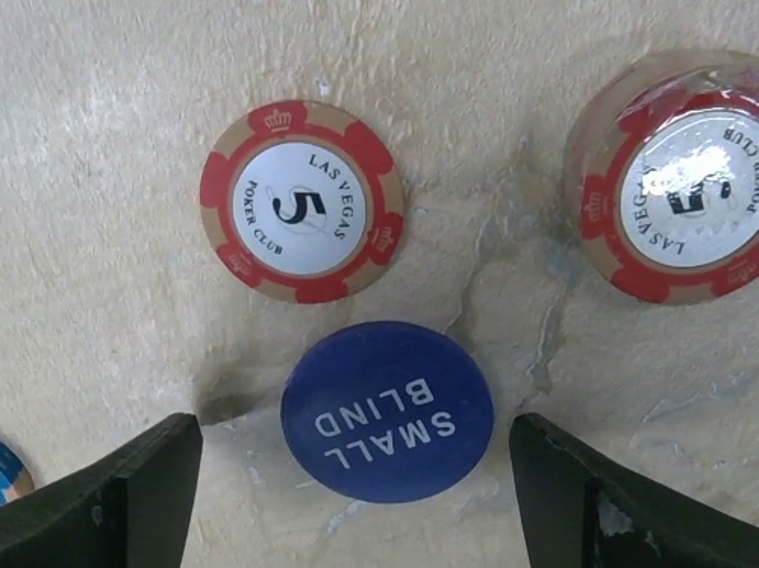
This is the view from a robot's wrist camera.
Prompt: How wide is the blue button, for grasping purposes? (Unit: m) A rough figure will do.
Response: 0.05 m

